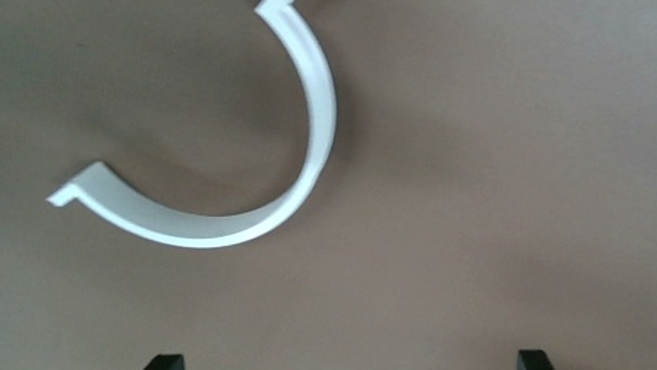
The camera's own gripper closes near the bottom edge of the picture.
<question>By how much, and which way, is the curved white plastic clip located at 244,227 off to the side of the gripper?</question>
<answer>Left by 0.073 m.</answer>
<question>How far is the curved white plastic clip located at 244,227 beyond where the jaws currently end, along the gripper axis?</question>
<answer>0.157 m.</answer>
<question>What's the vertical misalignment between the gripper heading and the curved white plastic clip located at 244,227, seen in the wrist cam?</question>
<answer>Up by 0.005 m.</answer>
